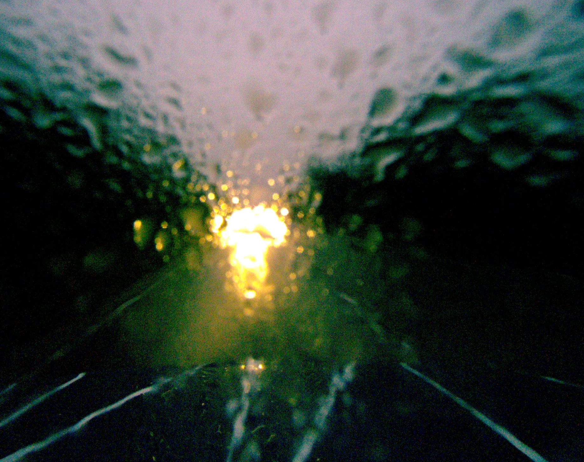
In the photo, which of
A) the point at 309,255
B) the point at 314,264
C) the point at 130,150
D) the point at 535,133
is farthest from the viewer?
the point at 130,150

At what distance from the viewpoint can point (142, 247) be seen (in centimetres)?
2425

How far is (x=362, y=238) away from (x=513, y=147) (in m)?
7.64

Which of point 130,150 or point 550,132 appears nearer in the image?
point 550,132

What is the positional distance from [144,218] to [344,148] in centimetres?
2310

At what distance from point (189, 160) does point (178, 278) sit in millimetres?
62459

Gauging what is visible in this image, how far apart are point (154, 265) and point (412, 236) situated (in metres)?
13.2

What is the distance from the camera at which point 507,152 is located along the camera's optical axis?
12.9 meters

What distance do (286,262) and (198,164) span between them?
200ft

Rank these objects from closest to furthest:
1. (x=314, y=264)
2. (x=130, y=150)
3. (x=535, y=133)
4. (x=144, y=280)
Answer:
(x=144, y=280) < (x=314, y=264) < (x=535, y=133) < (x=130, y=150)

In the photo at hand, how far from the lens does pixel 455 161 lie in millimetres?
16250

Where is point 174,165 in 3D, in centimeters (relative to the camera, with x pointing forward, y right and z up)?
(5877, -2537, 1400)

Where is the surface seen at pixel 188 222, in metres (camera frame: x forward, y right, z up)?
(43.42, -16.23, 1.25)

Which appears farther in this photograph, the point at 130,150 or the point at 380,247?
the point at 130,150

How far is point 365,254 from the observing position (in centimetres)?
1113

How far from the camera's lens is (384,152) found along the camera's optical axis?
26.8 metres

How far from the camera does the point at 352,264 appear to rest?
30.1ft

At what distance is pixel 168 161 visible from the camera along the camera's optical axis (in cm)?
5690

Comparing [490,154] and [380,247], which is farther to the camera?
[490,154]

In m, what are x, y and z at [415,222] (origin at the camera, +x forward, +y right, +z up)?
(18.17, 7.14, 0.54)

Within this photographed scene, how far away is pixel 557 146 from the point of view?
1299 centimetres

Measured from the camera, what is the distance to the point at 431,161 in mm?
17921

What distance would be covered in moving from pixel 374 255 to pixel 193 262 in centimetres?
648
